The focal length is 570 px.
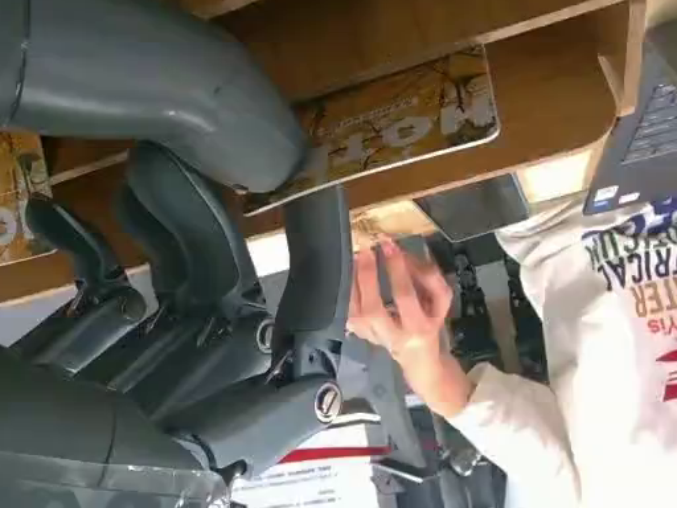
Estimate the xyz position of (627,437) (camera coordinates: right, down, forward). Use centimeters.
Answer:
(35.6, 22.7, 72.0)

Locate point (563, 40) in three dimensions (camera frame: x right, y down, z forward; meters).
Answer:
(0.061, -0.058, 0.162)

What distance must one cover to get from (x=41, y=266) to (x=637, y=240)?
2.557ft

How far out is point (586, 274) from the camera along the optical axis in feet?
2.613

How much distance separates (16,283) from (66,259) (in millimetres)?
20

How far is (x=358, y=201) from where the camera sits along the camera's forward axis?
160mm

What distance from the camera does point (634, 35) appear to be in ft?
0.460

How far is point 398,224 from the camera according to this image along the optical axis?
0.534 m

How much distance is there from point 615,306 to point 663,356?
8.1 cm

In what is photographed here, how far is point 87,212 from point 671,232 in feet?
2.564

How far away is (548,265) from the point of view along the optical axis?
2.786 feet

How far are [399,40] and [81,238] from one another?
0.097m

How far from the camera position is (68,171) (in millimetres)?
150

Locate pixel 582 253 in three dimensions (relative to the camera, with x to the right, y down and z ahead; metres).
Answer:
(0.334, 0.000, 0.811)

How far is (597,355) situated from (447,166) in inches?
27.20

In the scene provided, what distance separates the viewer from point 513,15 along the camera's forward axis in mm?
130

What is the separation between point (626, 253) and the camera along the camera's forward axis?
779 mm

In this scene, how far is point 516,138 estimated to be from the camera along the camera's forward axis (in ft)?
0.514
